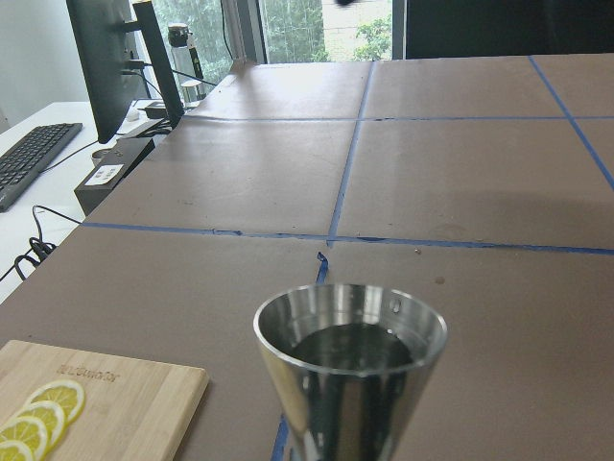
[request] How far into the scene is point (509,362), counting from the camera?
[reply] Estimated at 43.4 cm.
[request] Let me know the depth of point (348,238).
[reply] 61.1 cm, roughly.
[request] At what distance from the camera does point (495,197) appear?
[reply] Roughly 65.8 cm.
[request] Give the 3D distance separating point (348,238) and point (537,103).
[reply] Best guess: 58.0 cm.
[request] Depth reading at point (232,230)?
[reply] About 65.3 cm from the camera.
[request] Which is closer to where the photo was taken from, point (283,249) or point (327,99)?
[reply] Point (283,249), by the look of it.
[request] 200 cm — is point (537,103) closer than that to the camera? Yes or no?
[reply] Yes
